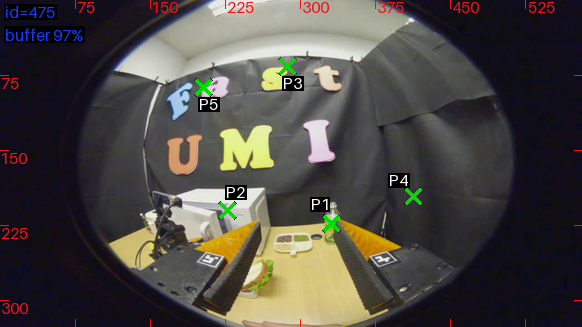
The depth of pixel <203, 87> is 84 cm.
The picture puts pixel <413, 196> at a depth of 55 cm.
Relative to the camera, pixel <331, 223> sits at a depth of 49 cm.
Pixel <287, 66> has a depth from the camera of 87 cm.
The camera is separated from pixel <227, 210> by 43 cm.
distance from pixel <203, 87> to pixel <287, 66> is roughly 70 cm
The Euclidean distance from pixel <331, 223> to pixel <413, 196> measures 50 cm.
